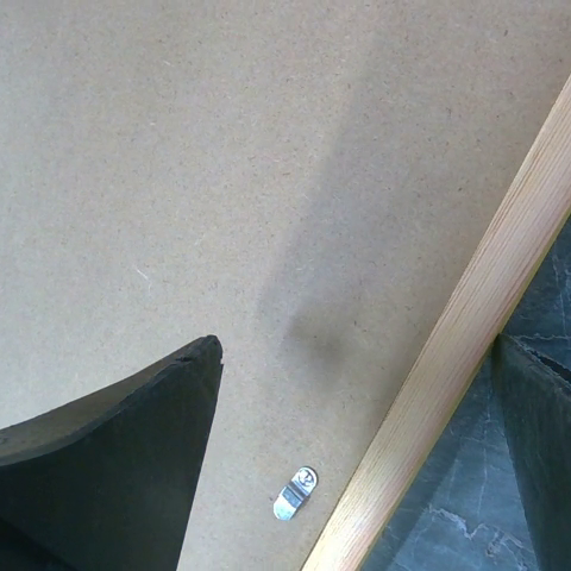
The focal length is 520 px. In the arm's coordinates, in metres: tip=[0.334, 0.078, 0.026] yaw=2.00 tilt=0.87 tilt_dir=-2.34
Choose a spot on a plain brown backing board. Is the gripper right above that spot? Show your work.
Plain brown backing board: pixel (208, 167)
Where the gripper would land: (369, 339)
Gap right in the picture ≈ -0.058 m
Gap up in the picture ≈ 0.055 m
Picture right, in the arm's axes = (cos(yaw), sin(yaw)) = (cos(2.00), sin(2.00)) = (-0.416, 0.909)
Picture up, in the arm's axes = (-sin(yaw), cos(yaw)) = (-0.909, -0.416)
Move = gap right × picture right + gap up × picture up = -0.058 × (-0.416, 0.909) + 0.055 × (-0.909, -0.416) = (-0.026, -0.076) m
Target = tip + move = (0.334, 0.078) + (-0.026, -0.076) = (0.308, 0.002) m
Distance to move = √((-0.026)² + (-0.076)²) = 0.080 m
Lined up (within 0.02 m)? 0.080 ≥ 0.02, so no
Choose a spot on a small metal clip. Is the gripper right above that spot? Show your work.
Small metal clip: pixel (296, 493)
Where the gripper would land: (369, 339)
Gap right in the picture ≈ -0.028 m
Gap up in the picture ≈ -0.056 m
Picture right, in the arm's axes = (cos(yaw), sin(yaw)) = (cos(2.00), sin(2.00)) = (-0.416, 0.909)
Picture up, in the arm's axes = (-sin(yaw), cos(yaw)) = (-0.909, -0.416)
Move = gap right × picture right + gap up × picture up = -0.028 × (-0.416, 0.909) + (-0.056) × (-0.909, -0.416) = (0.063, -0.002) m
Target = tip + move = (0.334, 0.078) + (0.063, -0.002) = (0.397, 0.076) m
Distance to move = √(0.063² + (-0.002)²) = 0.063 m
Lined up (within 0.02 m)? 0.063 ≥ 0.02, so no
